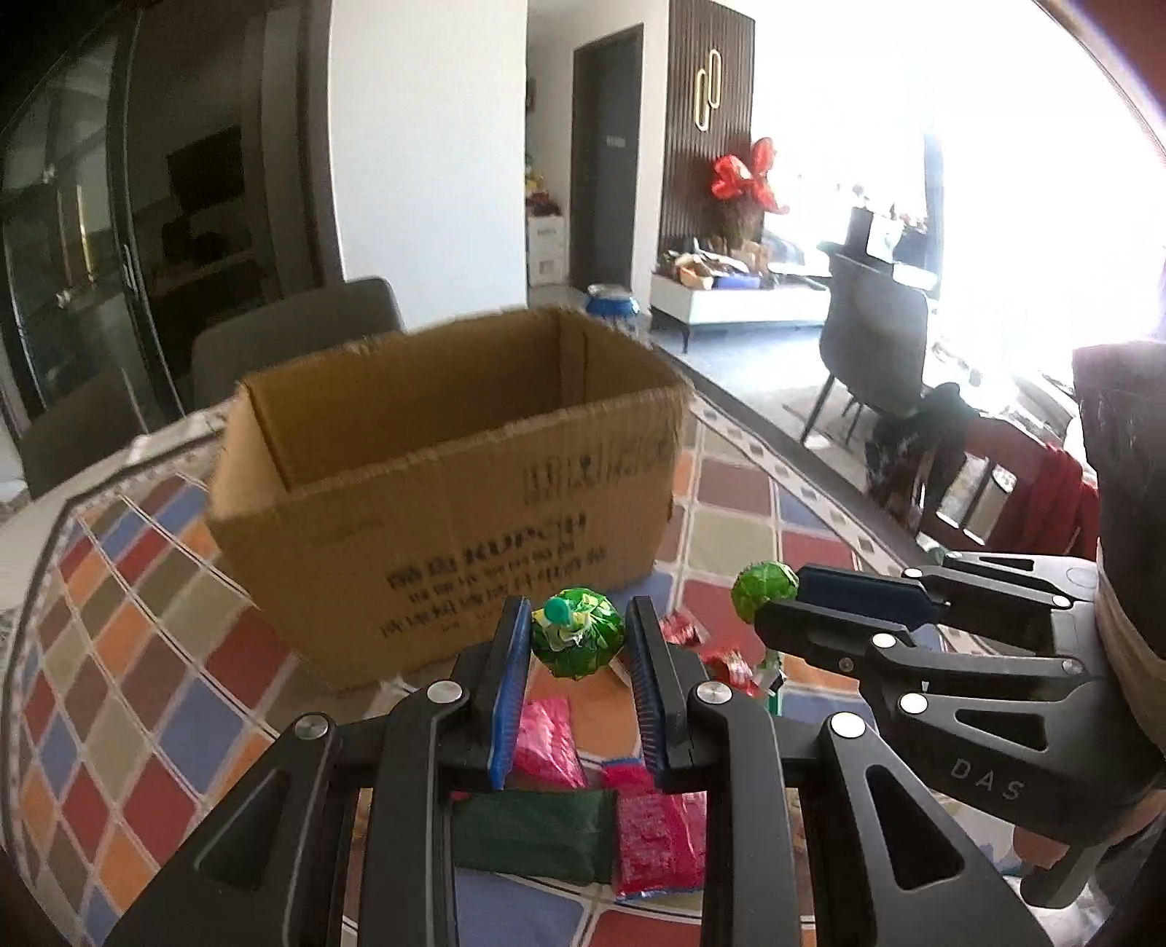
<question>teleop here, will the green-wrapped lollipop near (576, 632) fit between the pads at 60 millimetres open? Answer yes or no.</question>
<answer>yes</answer>
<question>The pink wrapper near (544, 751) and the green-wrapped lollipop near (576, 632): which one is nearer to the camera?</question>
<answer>Looks like the green-wrapped lollipop.</answer>
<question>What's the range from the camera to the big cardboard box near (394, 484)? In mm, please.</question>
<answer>It's roughly 158 millimetres from the lens.</answer>
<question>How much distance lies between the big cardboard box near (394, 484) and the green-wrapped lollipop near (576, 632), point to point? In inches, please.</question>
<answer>3.7 inches or so.</answer>
